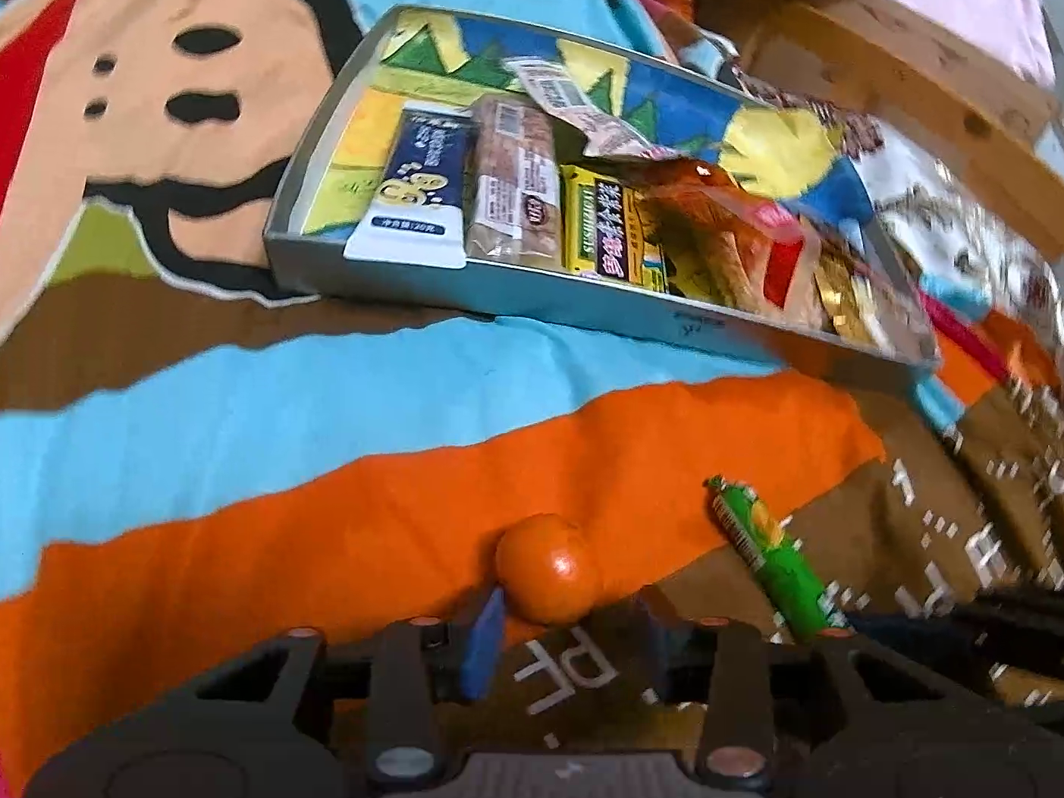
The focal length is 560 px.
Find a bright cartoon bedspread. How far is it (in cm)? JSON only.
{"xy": [265, 422], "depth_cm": 16.5}
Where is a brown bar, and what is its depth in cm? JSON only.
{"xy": [515, 186], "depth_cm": 23.0}
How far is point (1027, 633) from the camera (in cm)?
13.1
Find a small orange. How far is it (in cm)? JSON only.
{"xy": [549, 570], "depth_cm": 14.9}
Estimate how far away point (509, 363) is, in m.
0.216
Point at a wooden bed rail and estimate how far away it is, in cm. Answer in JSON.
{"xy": [947, 95], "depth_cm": 36.7}
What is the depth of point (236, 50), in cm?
22.3
